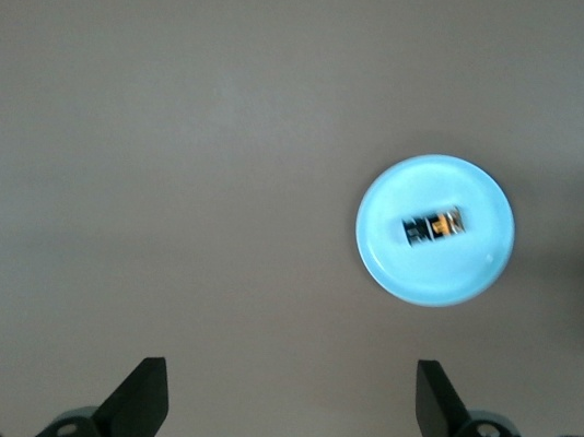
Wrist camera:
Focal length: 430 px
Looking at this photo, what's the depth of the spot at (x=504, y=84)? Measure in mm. 478mm
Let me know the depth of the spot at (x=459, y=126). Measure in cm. 49.6cm
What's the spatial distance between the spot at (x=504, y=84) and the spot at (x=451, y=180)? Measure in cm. 12.6cm
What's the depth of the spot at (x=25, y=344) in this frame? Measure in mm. 682mm
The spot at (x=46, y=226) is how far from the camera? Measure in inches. 25.1in
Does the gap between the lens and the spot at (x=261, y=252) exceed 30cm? Yes
